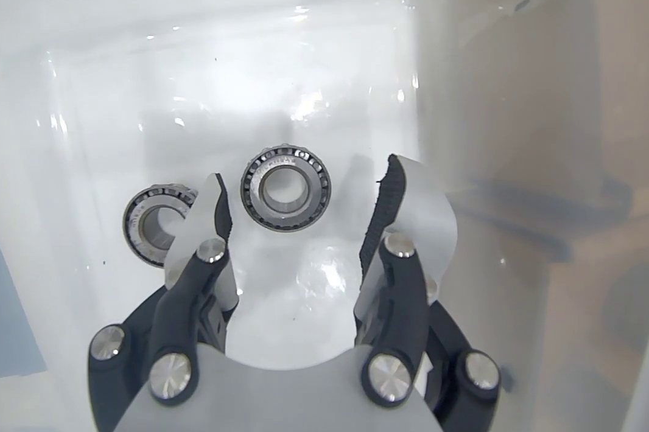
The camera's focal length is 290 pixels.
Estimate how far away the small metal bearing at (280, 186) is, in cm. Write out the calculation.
Physical size ≈ 3.7 cm
Endpoints: (242, 178), (329, 198)
Size in pixels = √((329 - 242)² + (198 - 178)²) = 89 px
Distance = focal length × physical size / size in pixels = 290 × 3.7 / 89 = 12.1 cm
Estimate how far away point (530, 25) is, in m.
0.07
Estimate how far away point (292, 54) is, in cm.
12.7
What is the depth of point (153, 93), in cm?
13.0
